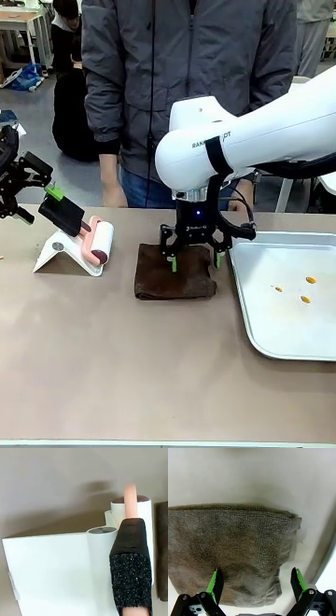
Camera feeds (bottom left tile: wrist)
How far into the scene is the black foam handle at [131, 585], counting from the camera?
Approx. 4.5 inches.
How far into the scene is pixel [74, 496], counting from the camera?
Approx. 10.0 inches.
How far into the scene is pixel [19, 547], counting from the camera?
Approx. 8.3 inches.
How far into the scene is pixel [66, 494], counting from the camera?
Approx. 9.7 inches.
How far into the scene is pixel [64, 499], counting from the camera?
Approx. 9.7 inches.
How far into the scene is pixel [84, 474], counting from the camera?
Approx. 10.1 inches.
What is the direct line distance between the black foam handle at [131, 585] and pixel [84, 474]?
Approx. 6.7 inches.
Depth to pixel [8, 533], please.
Approx. 8.6 inches.
